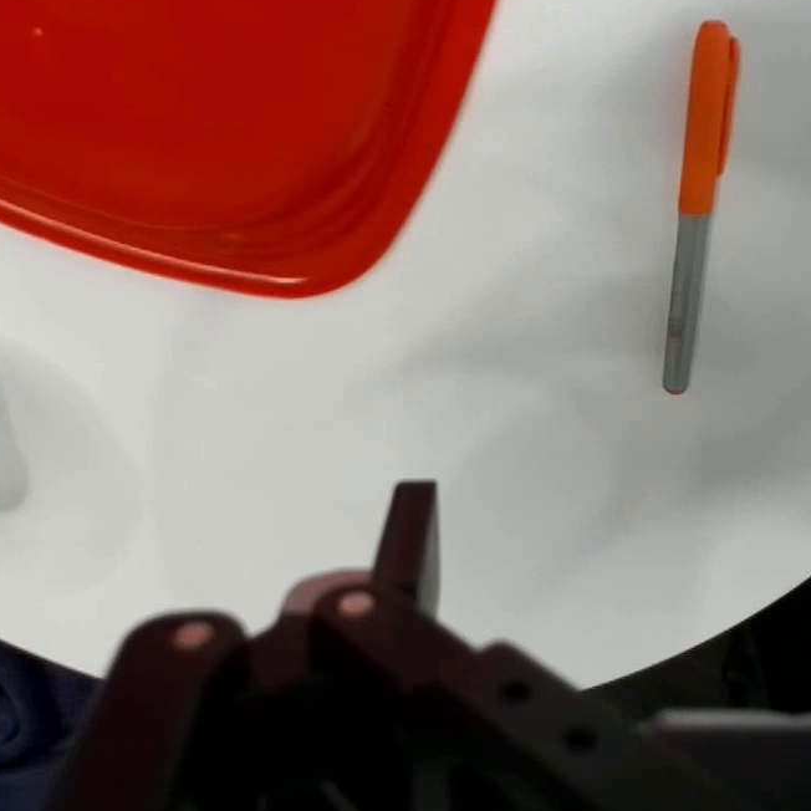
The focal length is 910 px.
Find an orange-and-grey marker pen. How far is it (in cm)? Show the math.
Position in the image: (699, 199)
Endpoints: (678, 395), (719, 21)
Size in pixels = √((719 − 678)² + (395 − 21)²) = 376 px
Physical size ≈ 14.3 cm
Distance from the camera = focal length × physical size ÷ size in pixels = 910 × 14.3 ÷ 376 = 34.6 cm
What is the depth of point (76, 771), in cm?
8.7
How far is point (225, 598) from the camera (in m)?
0.45
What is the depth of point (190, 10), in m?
0.31
